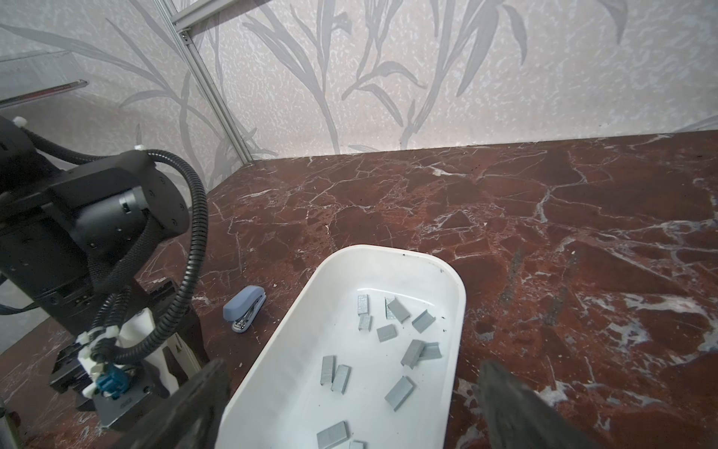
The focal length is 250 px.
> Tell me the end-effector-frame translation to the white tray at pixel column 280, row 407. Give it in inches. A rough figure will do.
left 3 inches / down 7 inches / forward 3 inches
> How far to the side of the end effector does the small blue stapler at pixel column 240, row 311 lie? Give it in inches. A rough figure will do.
left 6 inches
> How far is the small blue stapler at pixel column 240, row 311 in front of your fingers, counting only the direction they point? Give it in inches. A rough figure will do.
about 8 inches
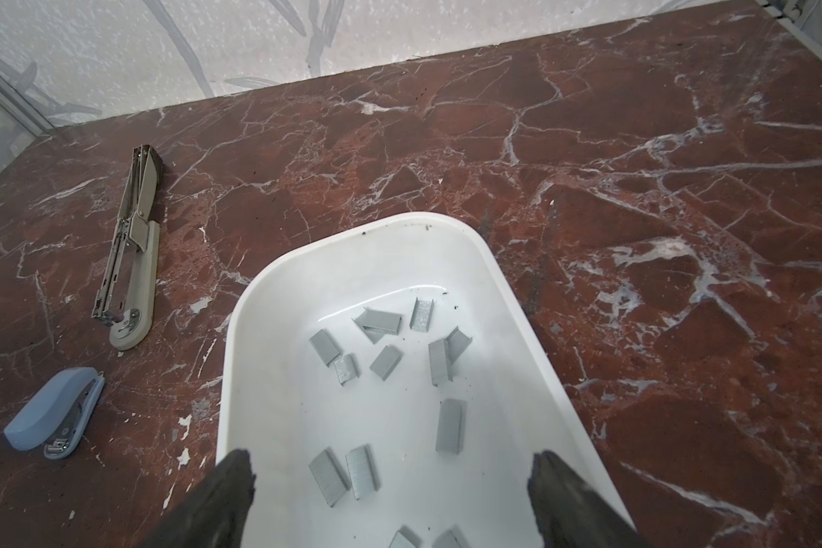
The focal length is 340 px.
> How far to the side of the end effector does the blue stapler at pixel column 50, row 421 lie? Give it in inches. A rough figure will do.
left 10 inches
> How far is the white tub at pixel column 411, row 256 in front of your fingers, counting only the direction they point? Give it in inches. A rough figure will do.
about 6 inches
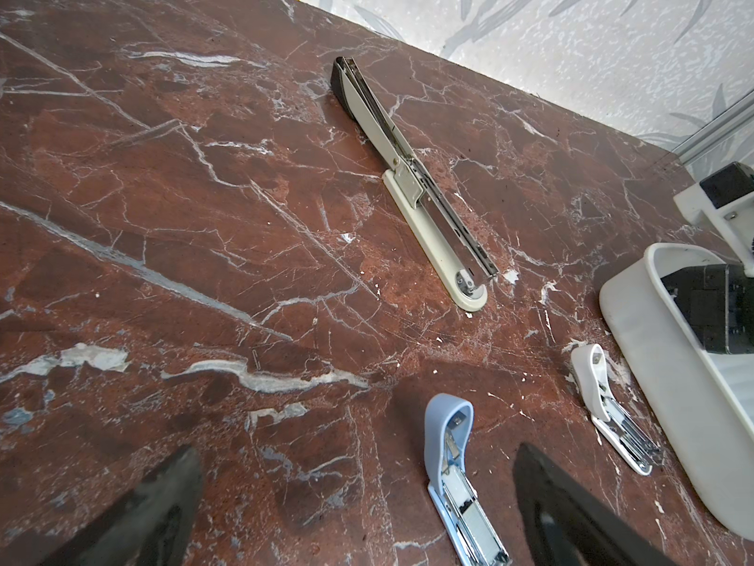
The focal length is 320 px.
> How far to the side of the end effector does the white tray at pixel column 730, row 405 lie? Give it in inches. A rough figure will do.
right 12 inches
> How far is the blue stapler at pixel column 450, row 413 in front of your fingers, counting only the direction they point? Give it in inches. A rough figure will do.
about 2 inches
